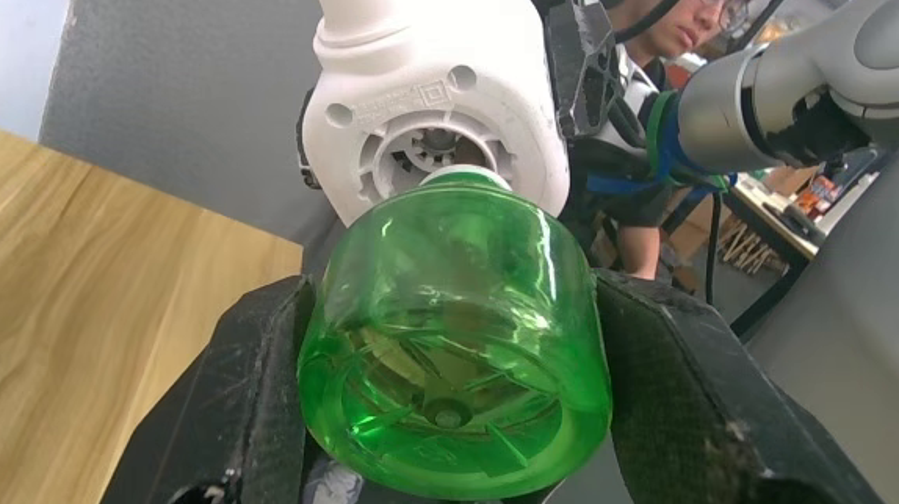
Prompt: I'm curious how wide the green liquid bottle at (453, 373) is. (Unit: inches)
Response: About 1.6 in across.

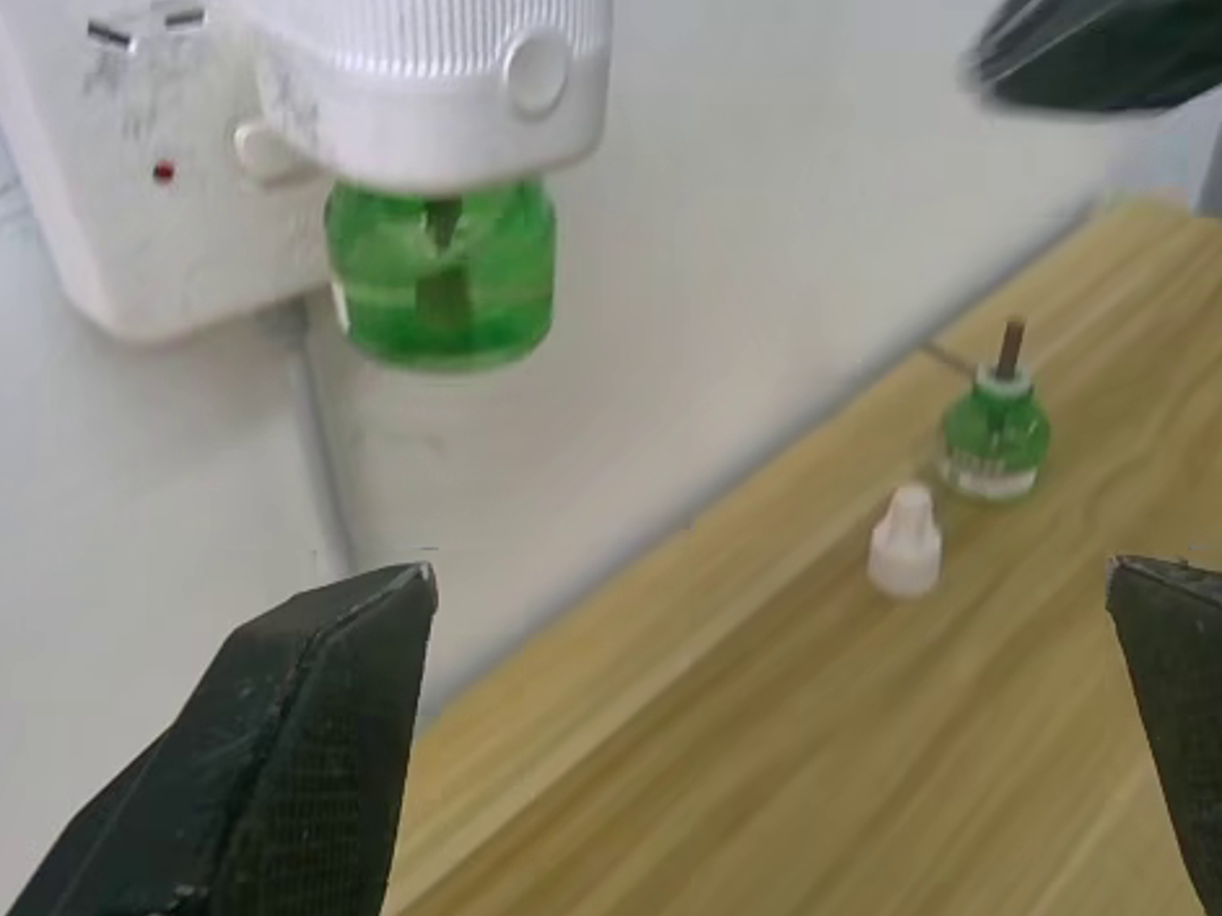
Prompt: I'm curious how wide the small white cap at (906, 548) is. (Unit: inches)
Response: About 1.0 in across.

